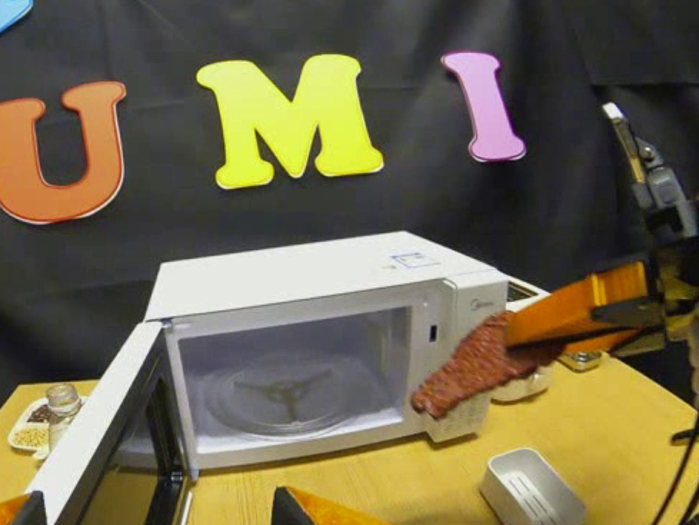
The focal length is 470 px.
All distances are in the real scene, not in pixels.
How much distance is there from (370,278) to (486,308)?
0.445 ft

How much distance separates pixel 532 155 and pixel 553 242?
0.751 ft

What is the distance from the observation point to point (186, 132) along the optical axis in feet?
2.501

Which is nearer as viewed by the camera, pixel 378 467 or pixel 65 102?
pixel 378 467

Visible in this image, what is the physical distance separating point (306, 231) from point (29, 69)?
25.04 inches

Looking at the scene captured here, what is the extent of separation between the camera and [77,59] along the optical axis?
0.655 metres

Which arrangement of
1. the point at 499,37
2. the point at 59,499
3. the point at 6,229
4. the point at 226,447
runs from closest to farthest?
the point at 59,499 < the point at 226,447 < the point at 6,229 < the point at 499,37

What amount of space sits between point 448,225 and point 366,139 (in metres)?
0.260

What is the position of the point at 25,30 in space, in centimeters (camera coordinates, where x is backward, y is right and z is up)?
(-59.6, -54.0, 52.8)

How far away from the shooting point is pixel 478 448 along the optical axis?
1.736ft

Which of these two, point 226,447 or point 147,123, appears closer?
point 226,447

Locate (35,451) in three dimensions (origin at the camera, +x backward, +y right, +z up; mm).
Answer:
(-441, -390, -287)

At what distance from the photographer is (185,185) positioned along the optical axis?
774 millimetres

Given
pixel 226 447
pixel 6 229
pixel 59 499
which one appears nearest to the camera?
pixel 59 499

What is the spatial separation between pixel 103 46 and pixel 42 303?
57.1 centimetres

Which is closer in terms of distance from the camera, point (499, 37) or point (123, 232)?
point (123, 232)

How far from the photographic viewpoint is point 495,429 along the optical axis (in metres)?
0.569

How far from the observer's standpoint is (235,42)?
76.9 cm

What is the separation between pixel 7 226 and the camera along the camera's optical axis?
634 millimetres

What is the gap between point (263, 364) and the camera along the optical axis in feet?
2.144

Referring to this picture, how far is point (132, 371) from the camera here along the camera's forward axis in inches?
11.63

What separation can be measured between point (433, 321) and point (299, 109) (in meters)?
0.549

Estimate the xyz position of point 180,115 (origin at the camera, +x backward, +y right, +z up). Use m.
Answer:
(-0.754, -0.285, 0.312)
